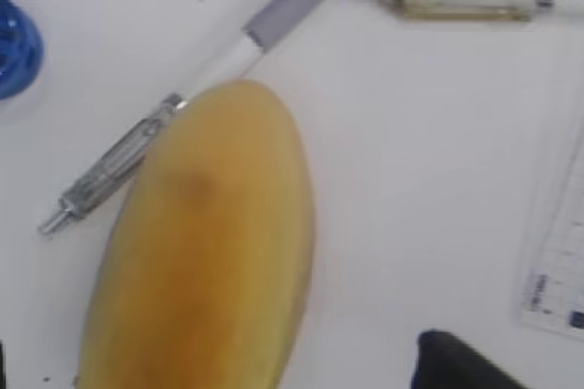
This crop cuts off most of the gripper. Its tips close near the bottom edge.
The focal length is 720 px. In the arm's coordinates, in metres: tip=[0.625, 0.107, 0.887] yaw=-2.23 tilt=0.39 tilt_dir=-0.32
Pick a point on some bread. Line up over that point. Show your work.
Bread: at (193, 293)
Spot straight below the gripper: (236, 319)
Gap right in the image ≈ -0.010 m
Gap up in the image ≈ 0.006 m
Image right, in the arm's axes = (cos(yaw), sin(yaw)) = (cos(-2.23), sin(-2.23)) = (-0.612, -0.790)
Image up, in the arm's axes = (-sin(yaw), cos(yaw)) = (0.790, -0.612)
Move = gap right * image right + gap up * image up = -0.010 * (-0.612, -0.790) + 0.006 * (0.790, -0.612) = (0.011, 0.004) m
Goal = tip + move = (0.625, 0.107) + (0.011, 0.004) = (0.636, 0.111) m
Distance to move = sqrt(0.011^2 + 0.004^2) = 0.012 m
Already lined up (within 0.02 m)? 0.012 < 0.02, so yes
